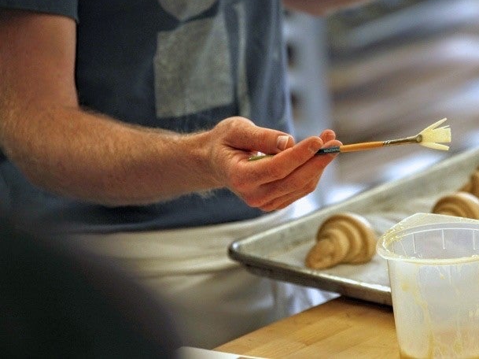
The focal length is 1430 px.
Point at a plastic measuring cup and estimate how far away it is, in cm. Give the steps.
Location: (449, 286)
Edge pixels: (438, 215), (460, 357)
Size in the image = sqrt((460 - 438)^2 + (357 - 215)^2) = 144 px
Actual size: about 13.4 cm
Depth = focal length * actual size / size in the image = 1430 * 13.4 / 144 = 133.1 cm
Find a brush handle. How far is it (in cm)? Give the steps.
Location: (337, 149)
Edge pixels: (248, 160), (385, 144)
Size in the image = sqrt((385 - 248)^2 + (160 - 144)^2) = 138 px
Actual size: about 13.3 cm
Depth = focal length * actual size / size in the image = 1430 * 13.3 / 138 = 137.8 cm
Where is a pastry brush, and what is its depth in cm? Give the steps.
Location: (421, 138)
Edge pixels: (250, 159), (448, 134)
Size in the image = sqrt((448 - 250)^2 + (159 - 134)^2) = 200 px
Actual size: about 19.4 cm
Depth = focal length * actual size / size in the image = 1430 * 19.4 / 200 = 138.7 cm
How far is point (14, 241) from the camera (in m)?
0.87
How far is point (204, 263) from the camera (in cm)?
174.2
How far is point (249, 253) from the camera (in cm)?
165.8
